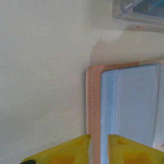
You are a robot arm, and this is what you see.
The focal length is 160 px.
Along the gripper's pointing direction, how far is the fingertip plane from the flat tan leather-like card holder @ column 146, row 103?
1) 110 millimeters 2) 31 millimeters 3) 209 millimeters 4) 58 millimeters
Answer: 4
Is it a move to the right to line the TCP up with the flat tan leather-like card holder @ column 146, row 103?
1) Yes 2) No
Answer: 1
